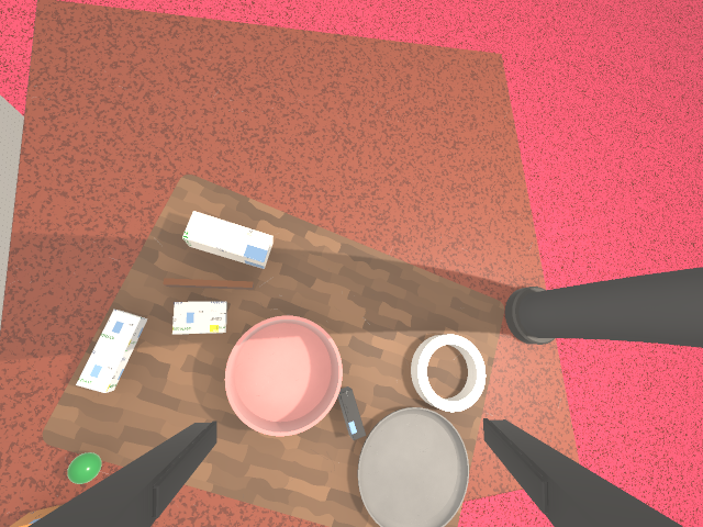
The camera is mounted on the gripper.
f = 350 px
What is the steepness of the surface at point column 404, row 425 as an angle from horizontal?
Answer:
0°
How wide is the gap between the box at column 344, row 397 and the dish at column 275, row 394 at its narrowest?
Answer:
0.7 cm
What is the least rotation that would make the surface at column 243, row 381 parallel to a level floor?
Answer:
0°
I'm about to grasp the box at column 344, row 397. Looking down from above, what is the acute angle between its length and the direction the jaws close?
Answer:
72°
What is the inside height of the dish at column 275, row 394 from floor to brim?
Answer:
4.2 cm
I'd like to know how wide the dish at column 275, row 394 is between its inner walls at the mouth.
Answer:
12.8 cm
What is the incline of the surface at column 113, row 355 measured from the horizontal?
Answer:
0°
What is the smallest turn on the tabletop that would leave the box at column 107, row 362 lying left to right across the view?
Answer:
72°
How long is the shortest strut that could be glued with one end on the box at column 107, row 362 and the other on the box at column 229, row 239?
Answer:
10.4 cm
